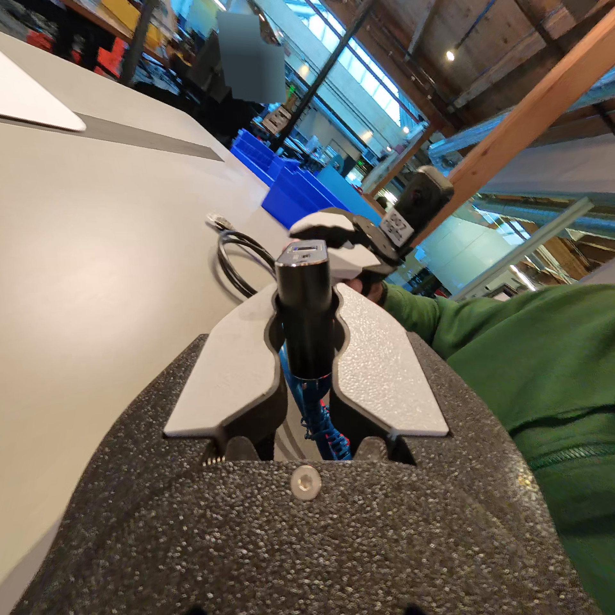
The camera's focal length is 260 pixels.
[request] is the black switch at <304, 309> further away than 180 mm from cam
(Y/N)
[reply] N
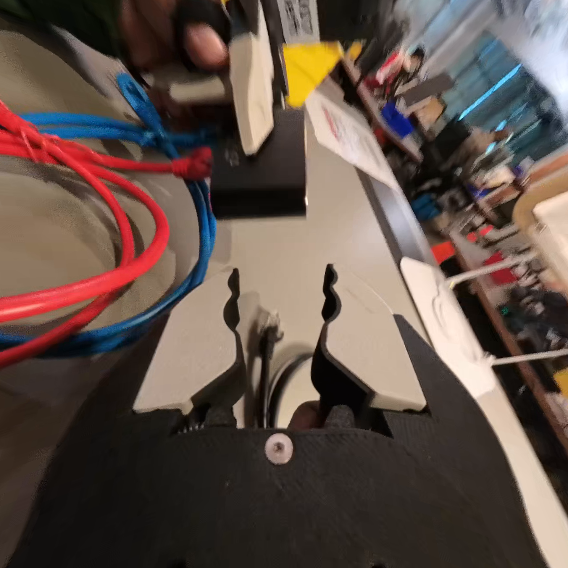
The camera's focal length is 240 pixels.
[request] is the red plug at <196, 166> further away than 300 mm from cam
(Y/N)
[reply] N
